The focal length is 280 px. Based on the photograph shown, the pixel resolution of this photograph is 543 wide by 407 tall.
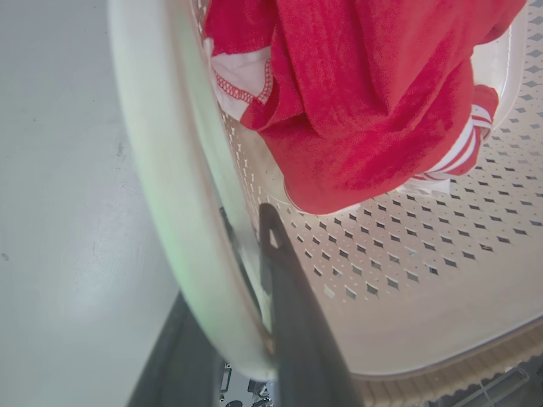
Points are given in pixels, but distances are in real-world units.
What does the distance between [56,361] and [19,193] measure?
305 millimetres

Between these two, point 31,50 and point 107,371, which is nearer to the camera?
point 31,50

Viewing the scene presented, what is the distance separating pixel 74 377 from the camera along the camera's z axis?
47.0 cm

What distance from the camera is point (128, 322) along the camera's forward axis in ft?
1.465

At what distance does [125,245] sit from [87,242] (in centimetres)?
5.6

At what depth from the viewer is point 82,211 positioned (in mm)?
394

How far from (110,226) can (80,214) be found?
0.152 feet

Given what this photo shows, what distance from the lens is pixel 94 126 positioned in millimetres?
365

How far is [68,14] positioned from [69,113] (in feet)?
0.412

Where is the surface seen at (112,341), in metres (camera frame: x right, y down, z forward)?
(-0.268, 0.235, 0.456)

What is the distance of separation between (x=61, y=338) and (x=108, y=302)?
10.8 cm

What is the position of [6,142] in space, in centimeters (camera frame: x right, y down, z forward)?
(-36.5, -8.4, 34.9)

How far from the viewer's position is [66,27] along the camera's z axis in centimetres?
32.9

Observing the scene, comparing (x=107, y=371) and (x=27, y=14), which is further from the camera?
(x=107, y=371)

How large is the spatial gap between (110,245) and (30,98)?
0.233m

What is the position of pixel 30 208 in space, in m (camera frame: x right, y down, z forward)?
(-0.351, 0.008, 0.378)

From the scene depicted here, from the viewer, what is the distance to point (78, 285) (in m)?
0.426

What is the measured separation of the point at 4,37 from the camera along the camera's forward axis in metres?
0.316

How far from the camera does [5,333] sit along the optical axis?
42.1cm

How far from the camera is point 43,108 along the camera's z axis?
1.140 ft
